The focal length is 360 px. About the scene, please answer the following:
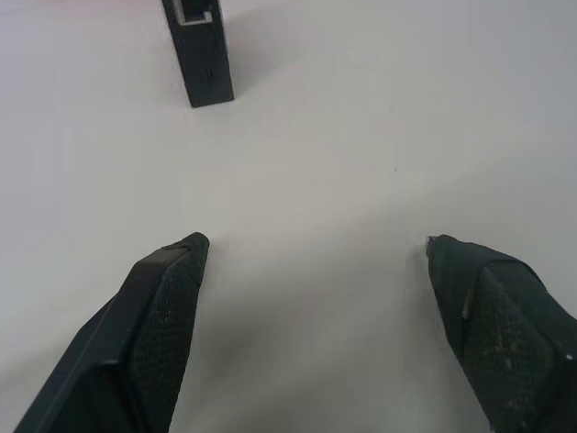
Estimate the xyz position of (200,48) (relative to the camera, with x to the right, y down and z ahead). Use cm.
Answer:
(-3.1, -6.0, 12.7)

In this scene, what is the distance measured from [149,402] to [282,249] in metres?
0.053

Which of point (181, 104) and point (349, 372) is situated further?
point (181, 104)

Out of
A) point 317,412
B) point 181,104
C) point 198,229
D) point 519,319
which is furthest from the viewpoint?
point 181,104

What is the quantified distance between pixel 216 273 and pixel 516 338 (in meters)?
0.072

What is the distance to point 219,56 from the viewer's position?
13.2 centimetres

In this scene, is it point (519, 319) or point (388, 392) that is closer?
point (519, 319)

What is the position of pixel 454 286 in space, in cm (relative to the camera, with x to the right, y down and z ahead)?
(3.8, 1.6, 8.1)

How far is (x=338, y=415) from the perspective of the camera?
8.3cm

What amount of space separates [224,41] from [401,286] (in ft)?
0.334

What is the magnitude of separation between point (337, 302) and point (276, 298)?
16mm

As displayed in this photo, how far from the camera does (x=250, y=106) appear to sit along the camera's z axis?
0.144 metres

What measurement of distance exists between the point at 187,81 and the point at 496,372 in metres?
0.131

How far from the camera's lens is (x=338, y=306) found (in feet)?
0.317

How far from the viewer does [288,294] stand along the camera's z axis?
9.8 cm

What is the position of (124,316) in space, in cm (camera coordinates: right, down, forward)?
(-2.8, 1.7, 6.2)

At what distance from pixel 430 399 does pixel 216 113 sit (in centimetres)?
12.0

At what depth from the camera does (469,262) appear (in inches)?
3.03

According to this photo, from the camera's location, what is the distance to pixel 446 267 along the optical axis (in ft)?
0.283

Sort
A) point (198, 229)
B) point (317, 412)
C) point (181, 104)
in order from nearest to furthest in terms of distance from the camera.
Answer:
point (317, 412) < point (198, 229) < point (181, 104)

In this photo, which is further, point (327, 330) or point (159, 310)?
point (327, 330)

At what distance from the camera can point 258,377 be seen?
0.086m

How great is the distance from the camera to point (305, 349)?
0.297 ft
